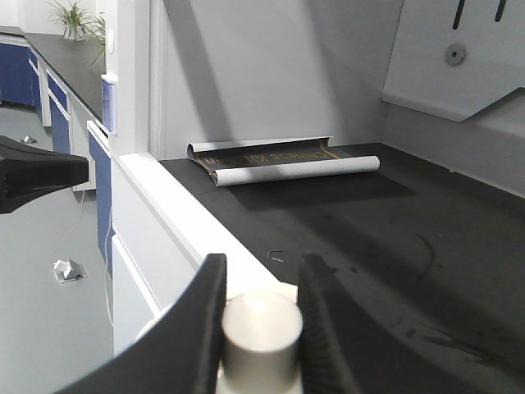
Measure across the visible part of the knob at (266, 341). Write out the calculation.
Real size ≈ 1.9 cm
Endpoints: (225, 341), (298, 341)
Size in pixels = 298 - 225 = 73 px
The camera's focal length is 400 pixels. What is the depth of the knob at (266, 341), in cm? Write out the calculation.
Depth = focal length * real size / size in pixels = 400 * 1.9 / 73 = 10.4 cm
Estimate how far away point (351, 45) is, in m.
1.068
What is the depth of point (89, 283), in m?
1.796
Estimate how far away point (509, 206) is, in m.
0.880
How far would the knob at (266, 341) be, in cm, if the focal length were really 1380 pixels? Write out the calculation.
Depth = focal length * real size / size in pixels = 1380 * 1.9 / 73 = 35.9 cm
